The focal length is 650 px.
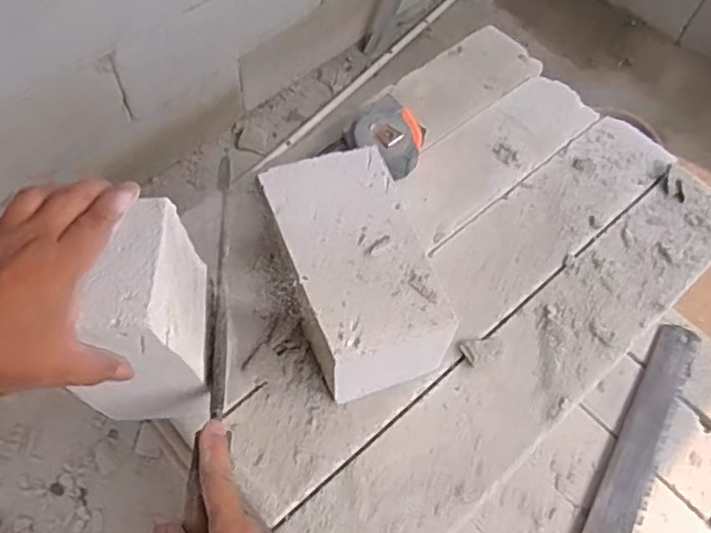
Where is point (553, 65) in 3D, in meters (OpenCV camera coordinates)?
(0.606, -0.614, 1.983)

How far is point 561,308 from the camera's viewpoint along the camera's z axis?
0.633 metres

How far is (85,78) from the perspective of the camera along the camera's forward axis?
1.315m

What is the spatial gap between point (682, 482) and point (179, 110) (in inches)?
50.56

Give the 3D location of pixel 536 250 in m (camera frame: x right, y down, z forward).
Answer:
(0.186, -0.016, 0.665)

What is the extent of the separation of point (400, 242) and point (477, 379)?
15.2 centimetres

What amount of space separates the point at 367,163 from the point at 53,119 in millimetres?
983

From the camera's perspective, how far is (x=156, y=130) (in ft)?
5.014

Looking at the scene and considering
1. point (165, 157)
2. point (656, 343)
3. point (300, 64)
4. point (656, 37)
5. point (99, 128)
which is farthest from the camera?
point (656, 37)

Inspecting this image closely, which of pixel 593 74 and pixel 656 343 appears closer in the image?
pixel 656 343

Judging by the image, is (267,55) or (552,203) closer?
(552,203)

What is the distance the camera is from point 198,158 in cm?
168.7

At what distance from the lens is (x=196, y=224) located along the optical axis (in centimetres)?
65.9

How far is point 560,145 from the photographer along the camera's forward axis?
739 millimetres

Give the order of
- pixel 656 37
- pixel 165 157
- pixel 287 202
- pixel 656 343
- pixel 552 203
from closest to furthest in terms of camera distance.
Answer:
pixel 287 202 < pixel 552 203 < pixel 656 343 < pixel 165 157 < pixel 656 37

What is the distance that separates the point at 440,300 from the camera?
20.43 inches

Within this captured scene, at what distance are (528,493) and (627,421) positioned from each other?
0.154 m

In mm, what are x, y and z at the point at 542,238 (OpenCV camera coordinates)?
(195, -29, 674)

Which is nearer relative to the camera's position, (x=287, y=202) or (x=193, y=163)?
(x=287, y=202)

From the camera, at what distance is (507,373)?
598 mm

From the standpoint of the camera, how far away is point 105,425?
1.373m

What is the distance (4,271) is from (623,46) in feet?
6.671

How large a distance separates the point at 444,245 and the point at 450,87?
0.223 m
